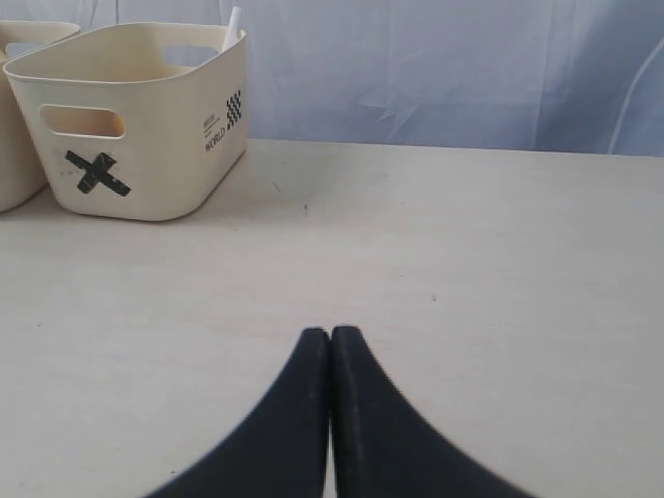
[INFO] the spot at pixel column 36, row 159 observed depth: 20.8 inches.
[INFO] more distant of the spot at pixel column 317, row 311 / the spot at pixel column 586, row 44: The spot at pixel column 586, row 44.
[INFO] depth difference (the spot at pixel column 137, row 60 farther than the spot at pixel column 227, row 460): 22.7 inches.
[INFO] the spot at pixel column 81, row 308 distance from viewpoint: 15.6 inches.
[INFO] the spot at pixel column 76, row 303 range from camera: 15.8 inches.
